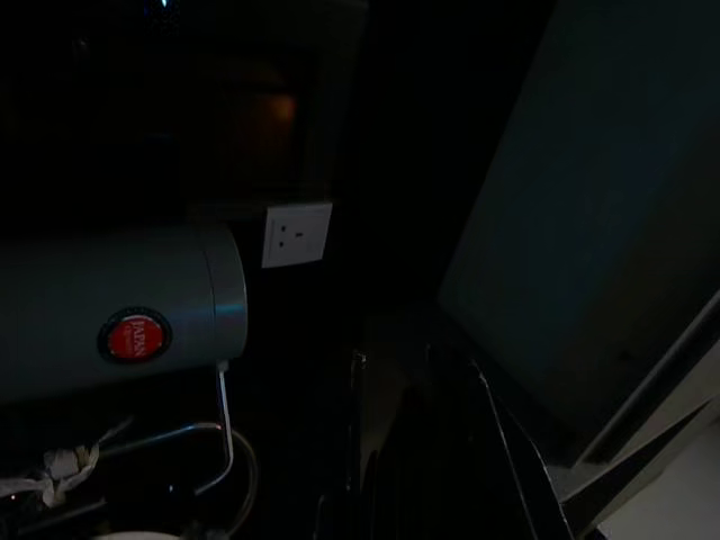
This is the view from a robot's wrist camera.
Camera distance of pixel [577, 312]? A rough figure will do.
568 mm

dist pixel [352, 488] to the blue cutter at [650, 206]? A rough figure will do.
Not in frame

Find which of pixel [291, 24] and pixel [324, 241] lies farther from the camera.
Pixel [324, 241]

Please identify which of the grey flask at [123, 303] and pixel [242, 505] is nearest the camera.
The grey flask at [123, 303]

